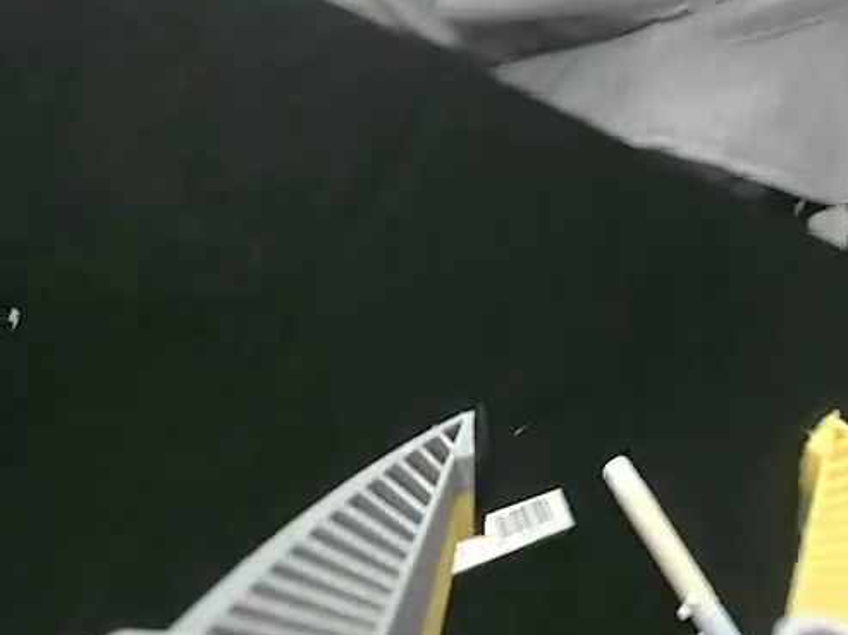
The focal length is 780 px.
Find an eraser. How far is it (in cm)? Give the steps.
Pixel: (511, 524)
Edges: (499, 509), (515, 550)
Size in the image = sqrt((515 - 499)^2 + (550 - 509)^2) = 44 px
Real size: about 1.7 cm
Depth = focal length * real size / size in the image = 780 * 1.7 / 44 = 30.1 cm
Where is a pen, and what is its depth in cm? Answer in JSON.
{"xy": [664, 551], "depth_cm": 33.2}
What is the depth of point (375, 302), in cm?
34.3
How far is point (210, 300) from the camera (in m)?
0.318
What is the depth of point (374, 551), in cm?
9.0
